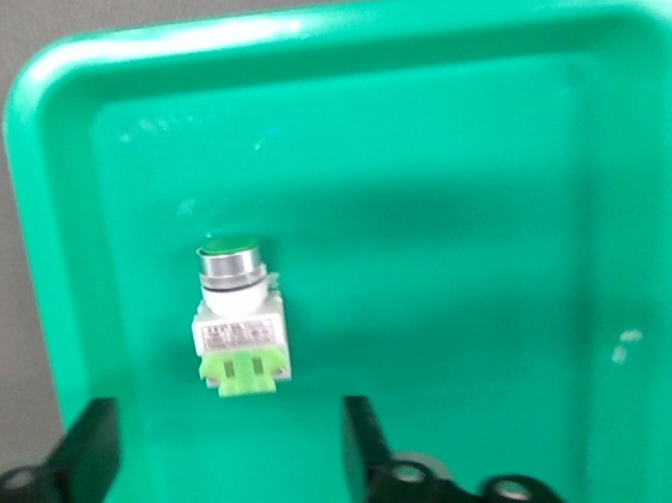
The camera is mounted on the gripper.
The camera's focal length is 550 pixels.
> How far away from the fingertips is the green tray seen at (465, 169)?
0.150 m
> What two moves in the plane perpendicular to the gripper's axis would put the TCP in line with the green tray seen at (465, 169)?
right 0.096 m; up 0.085 m
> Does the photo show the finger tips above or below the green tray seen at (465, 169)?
below
